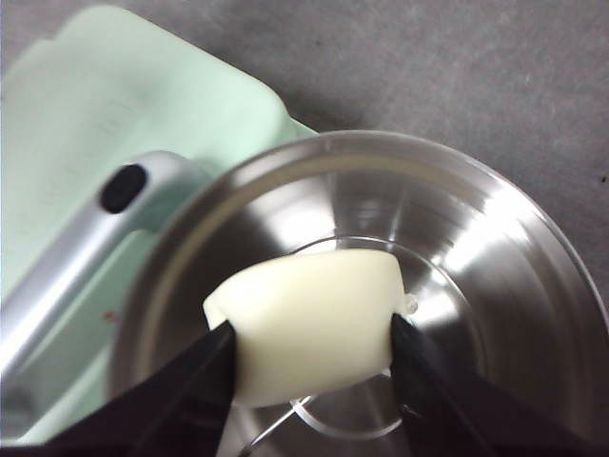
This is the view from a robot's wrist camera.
distance from camera to the point at 190,20 ... 361 millimetres
the point at 340,107 vs the smooth bun at pixel 309,324 closest ... the smooth bun at pixel 309,324
camera depth of the point at 263,171 ... 154 millimetres
range to the point at 159,102 ... 229 millimetres
depth of the point at 168,286 ... 156 millimetres
depth order the point at 290,414 vs the point at 535,340 - farther ... the point at 290,414
distance the point at 535,340 to the smooth bun at pixel 309,324 ... 85 millimetres
